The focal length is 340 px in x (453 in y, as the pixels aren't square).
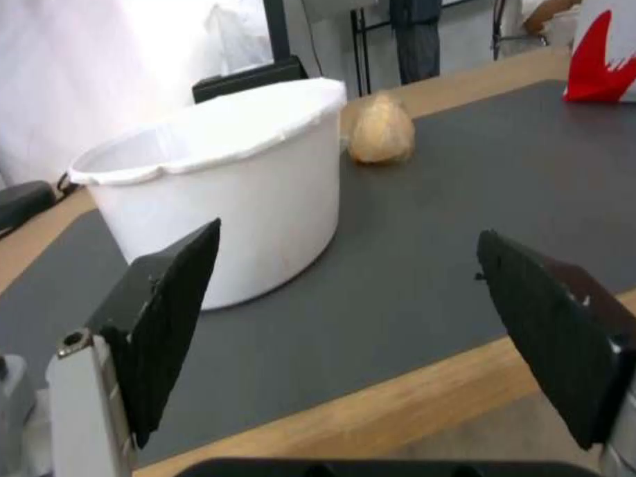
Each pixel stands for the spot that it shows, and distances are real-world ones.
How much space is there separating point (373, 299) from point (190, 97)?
64.6 cm

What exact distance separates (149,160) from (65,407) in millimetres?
320

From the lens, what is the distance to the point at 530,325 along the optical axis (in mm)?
97

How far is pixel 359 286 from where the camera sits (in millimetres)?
239

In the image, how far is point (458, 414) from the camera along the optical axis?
17.6 centimetres

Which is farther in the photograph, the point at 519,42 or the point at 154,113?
the point at 519,42

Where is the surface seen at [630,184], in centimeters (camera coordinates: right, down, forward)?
(25.4, -3.3, 26.7)

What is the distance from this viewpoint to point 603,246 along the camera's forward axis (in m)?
0.219

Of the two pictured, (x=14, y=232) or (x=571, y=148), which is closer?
(x=571, y=148)

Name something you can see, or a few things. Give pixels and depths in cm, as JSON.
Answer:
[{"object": "bowl", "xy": [225, 176], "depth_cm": 19.9}]

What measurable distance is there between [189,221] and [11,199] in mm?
535

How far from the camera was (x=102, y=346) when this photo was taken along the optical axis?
7.5 cm

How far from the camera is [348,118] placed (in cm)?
62.7

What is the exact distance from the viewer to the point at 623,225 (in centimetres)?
23.1

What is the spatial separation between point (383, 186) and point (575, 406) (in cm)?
28.7

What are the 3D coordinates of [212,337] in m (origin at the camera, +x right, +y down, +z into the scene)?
(-0.072, 0.050, 0.228)

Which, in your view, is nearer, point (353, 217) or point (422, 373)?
point (422, 373)

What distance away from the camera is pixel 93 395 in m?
0.065
